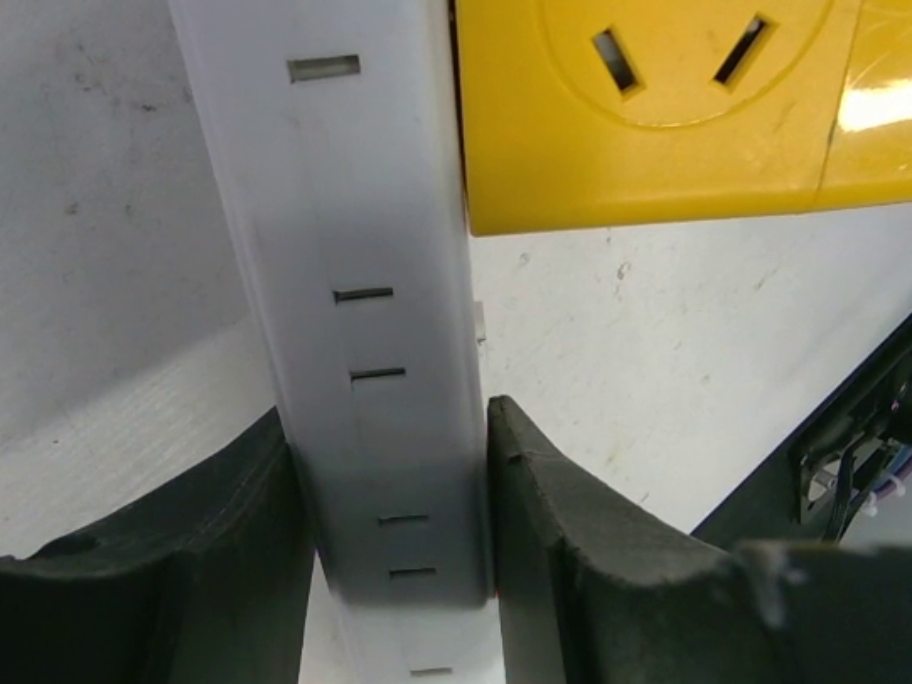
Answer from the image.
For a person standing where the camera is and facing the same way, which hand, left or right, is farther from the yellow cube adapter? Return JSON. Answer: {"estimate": "left"}
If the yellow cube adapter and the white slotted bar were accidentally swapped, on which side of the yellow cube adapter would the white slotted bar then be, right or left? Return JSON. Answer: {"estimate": "right"}
